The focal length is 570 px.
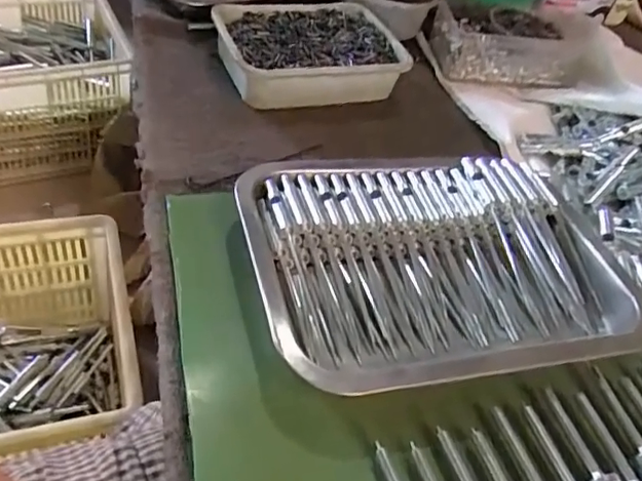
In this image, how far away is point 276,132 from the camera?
0.512 metres

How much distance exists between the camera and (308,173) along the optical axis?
16.50 inches

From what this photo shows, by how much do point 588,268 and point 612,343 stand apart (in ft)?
0.241

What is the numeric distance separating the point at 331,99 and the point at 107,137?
70.5 centimetres

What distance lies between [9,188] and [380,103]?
848 millimetres

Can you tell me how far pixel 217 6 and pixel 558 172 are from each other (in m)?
0.361

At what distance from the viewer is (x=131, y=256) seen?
103.6 cm

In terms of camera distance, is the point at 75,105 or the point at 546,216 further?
the point at 75,105

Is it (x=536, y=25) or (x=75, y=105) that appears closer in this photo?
(x=536, y=25)

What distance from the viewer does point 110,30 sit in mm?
1146

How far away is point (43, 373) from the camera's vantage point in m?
0.834

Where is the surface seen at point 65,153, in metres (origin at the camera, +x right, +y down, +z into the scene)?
(-0.511, -0.175, 1.117)

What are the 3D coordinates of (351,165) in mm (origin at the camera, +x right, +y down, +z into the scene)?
(23, -57, 434)

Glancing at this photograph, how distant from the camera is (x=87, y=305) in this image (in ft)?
2.920

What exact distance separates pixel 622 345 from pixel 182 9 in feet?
1.692

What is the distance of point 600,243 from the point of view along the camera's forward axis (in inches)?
18.09

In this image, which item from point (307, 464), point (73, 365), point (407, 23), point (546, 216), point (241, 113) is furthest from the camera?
point (73, 365)

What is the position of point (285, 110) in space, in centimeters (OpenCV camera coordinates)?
(-3.4, -12.1, 53.0)

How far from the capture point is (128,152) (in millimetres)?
1122

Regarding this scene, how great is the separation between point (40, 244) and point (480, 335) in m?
0.637

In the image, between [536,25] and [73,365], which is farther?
[73,365]

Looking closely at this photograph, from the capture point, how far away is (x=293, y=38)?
553mm

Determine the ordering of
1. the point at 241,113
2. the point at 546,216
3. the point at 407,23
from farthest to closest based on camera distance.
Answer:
1. the point at 407,23
2. the point at 241,113
3. the point at 546,216
